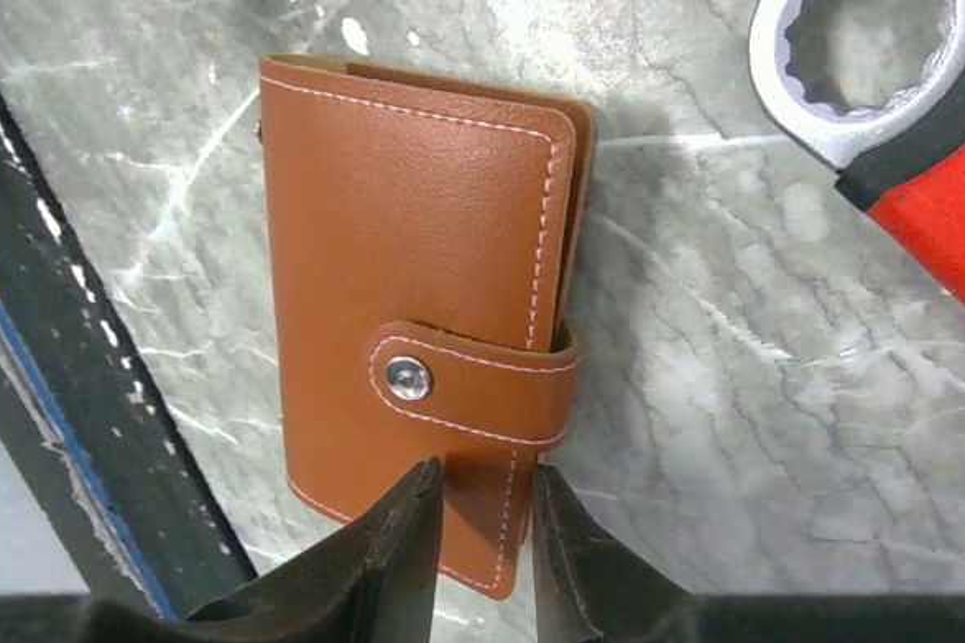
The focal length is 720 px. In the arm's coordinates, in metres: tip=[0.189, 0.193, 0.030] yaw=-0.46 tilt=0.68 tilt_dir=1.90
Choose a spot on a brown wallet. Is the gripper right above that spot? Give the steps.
Brown wallet: pixel (428, 168)
Where the gripper would land: (483, 480)
Gap right in the picture ~ -0.008 m
Gap up in the picture ~ 0.063 m
Picture right, in the arm's axes = (cos(yaw), sin(yaw)) = (cos(-0.46), sin(-0.46)) = (0.896, -0.444)
Picture up, in the arm's axes = (-sin(yaw), cos(yaw)) = (0.444, 0.896)
Move = gap right * picture right + gap up * picture up = -0.008 * (0.896, -0.444) + 0.063 * (0.444, 0.896) = (0.021, 0.060) m
Goal = tip + move = (0.189, 0.193) + (0.021, 0.060) = (0.210, 0.253) m
Distance to move = sqrt(0.021**2 + 0.060**2) = 0.064 m
Lined up (within 0.02 m)? 0.064 >= 0.02, so no
